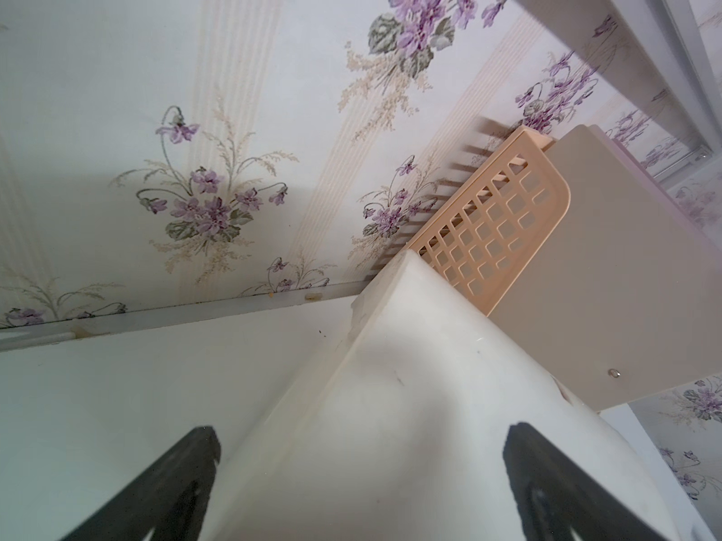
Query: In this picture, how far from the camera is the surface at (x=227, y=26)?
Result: Approximately 16.5 cm.
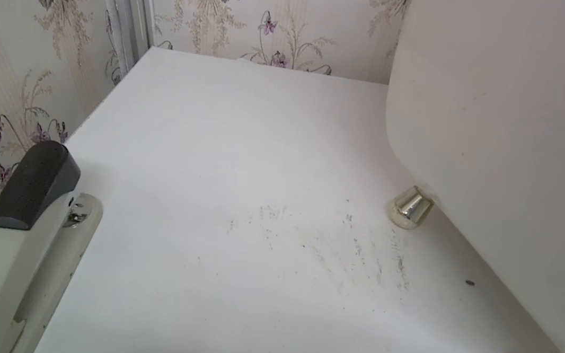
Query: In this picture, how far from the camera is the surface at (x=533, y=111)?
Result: Approximately 16.2 cm.
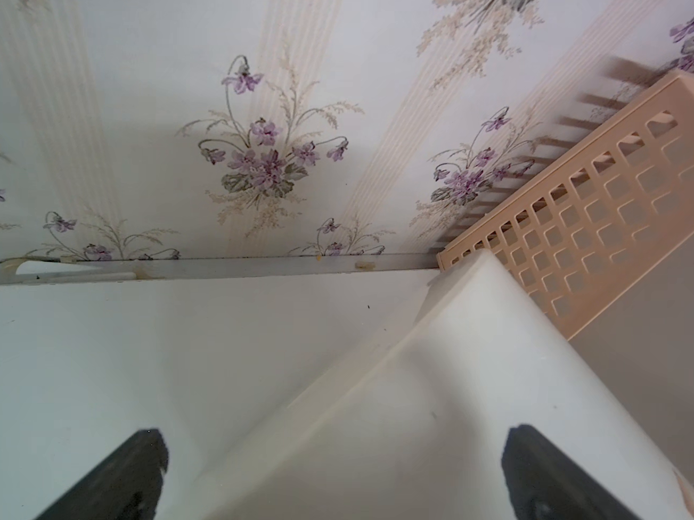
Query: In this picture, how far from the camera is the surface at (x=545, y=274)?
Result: Approximately 33.6 cm.
